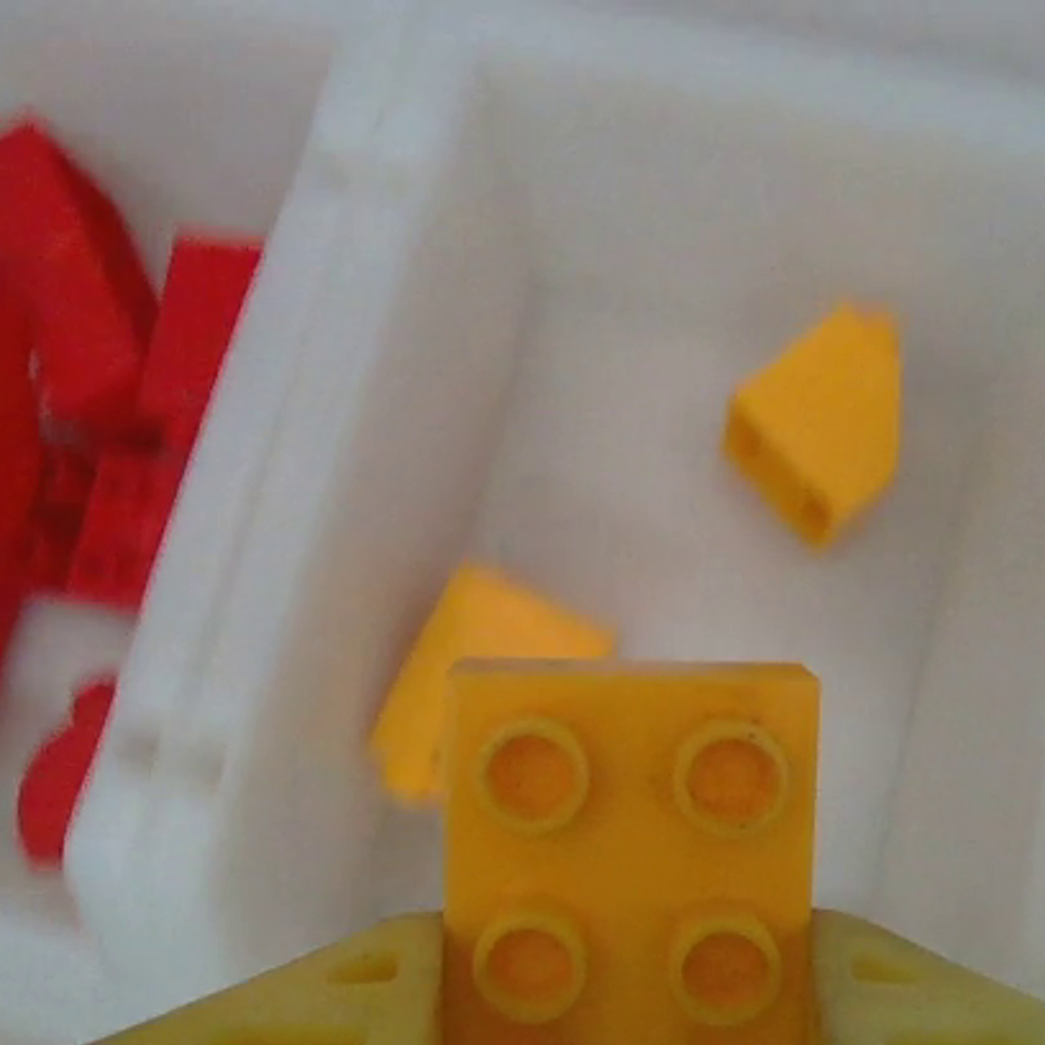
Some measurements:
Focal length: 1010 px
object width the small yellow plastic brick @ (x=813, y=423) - 37 mm
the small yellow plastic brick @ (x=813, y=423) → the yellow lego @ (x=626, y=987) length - 126 mm
